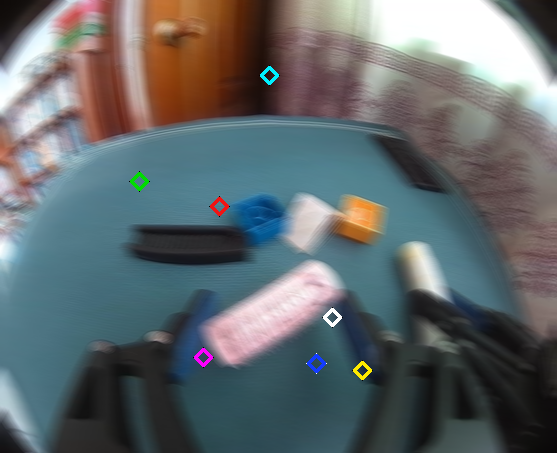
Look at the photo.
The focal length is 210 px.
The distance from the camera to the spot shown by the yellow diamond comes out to 0.07 metres.
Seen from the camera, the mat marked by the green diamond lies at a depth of 0.22 metres.
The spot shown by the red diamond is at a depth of 0.20 metres.
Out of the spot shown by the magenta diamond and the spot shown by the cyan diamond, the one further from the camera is the spot shown by the cyan diamond.
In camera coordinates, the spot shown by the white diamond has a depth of 0.14 metres.
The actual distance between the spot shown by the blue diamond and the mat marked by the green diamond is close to 0.27 metres.
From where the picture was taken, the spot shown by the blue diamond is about 0.12 metres away.
